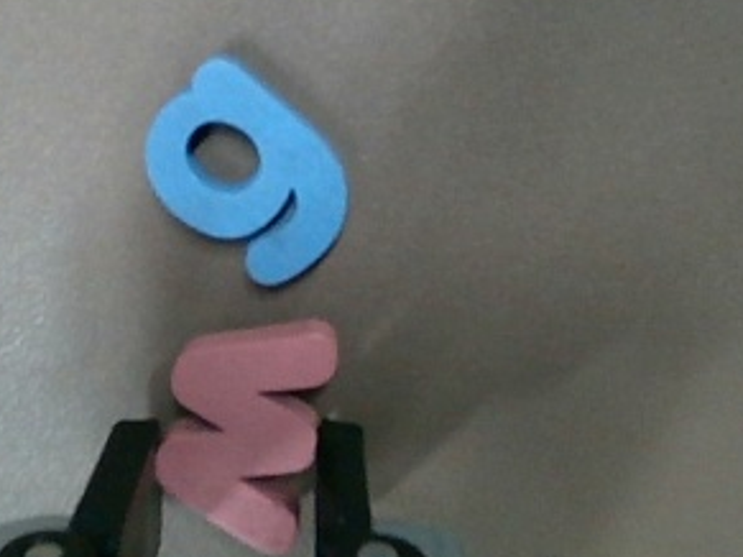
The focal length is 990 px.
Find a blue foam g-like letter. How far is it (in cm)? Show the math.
Location: (284, 208)
Edge pixels: (169, 105), (331, 247)
Apparent span = √((331 − 169)² + (247 − 105)²) = 215 px
Physical span ≈ 3.2 cm
Distance from the camera = focal length × physical span / apparent span = 990 × 3.2 / 215 = 14.7 cm
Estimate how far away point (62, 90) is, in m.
0.157
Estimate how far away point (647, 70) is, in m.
0.153
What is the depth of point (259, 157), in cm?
15.7
